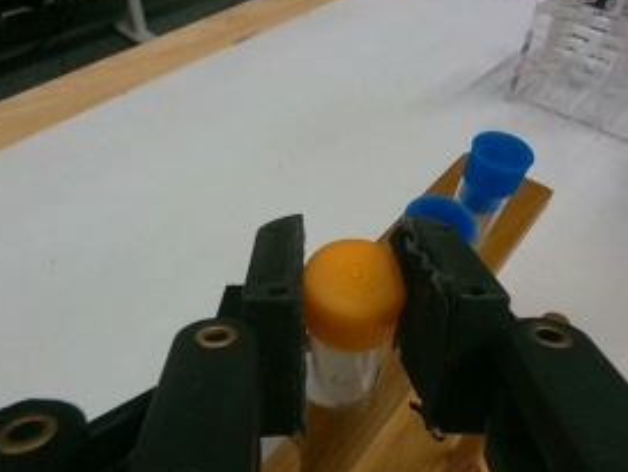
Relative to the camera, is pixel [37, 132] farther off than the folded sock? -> folded sock not found
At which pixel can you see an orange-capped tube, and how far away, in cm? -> [350, 298], 8.3 cm
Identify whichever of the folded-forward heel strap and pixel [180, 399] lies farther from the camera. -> no folded-forward heel strap in view
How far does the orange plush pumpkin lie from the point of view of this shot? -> not in the image
